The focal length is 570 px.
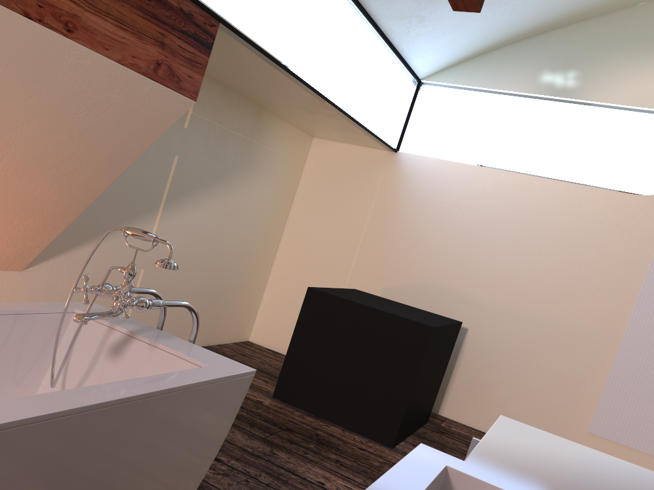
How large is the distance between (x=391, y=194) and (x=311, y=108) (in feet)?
3.77

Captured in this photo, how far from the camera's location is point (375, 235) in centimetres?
469

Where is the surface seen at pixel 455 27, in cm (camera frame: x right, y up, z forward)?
(90, 169, 398)

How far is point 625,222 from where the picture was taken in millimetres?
3908

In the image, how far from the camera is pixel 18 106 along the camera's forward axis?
2027mm

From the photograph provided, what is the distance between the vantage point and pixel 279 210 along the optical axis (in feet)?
16.1

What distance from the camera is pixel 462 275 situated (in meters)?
4.36

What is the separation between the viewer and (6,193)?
2358 millimetres

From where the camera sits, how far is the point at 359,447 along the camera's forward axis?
3285 millimetres

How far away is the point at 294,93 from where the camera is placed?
3.50 metres

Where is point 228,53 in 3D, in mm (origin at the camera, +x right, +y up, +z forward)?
(-519, 1132, 2994)

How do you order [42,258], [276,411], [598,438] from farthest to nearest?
1. [598,438]
2. [276,411]
3. [42,258]

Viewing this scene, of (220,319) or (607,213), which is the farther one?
(220,319)

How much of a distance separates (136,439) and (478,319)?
3.28 meters

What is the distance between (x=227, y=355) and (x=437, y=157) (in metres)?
2.30

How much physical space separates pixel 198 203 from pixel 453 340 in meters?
2.02

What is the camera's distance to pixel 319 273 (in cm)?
488

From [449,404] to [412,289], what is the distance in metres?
0.93

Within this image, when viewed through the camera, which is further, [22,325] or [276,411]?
[276,411]

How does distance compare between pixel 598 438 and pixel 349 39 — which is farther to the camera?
pixel 598 438

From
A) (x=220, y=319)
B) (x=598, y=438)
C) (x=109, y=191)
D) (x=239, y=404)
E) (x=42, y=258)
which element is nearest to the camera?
(x=239, y=404)

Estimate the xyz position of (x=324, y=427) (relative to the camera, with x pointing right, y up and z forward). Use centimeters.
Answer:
(-1, -98, 346)

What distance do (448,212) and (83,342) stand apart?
123 inches
